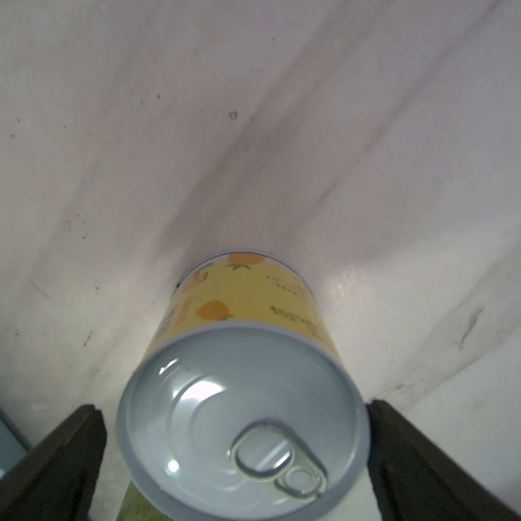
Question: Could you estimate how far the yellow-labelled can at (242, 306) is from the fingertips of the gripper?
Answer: Approx. 0.035 meters

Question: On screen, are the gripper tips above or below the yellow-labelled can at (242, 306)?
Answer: Below

